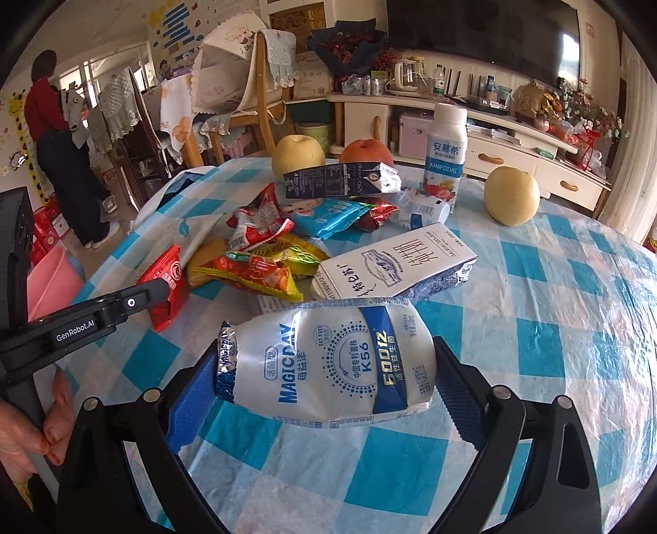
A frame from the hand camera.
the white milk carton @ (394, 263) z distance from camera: 19 centimeters
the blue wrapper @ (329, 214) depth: 24 centimeters
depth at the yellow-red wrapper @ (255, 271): 17 centimeters
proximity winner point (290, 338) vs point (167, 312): Point (290, 338)
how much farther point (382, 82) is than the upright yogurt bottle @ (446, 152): 82 centimeters
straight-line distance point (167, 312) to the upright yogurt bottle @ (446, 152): 33 centimeters
